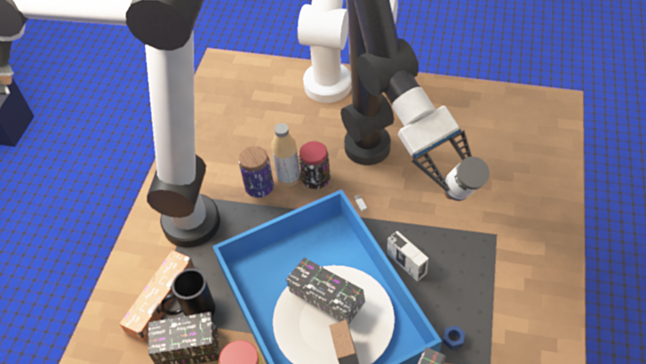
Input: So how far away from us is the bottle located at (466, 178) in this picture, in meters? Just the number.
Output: 1.25
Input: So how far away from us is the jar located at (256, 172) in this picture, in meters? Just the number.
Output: 1.53
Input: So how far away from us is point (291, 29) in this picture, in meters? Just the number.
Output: 2.87
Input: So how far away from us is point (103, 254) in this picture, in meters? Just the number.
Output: 2.26
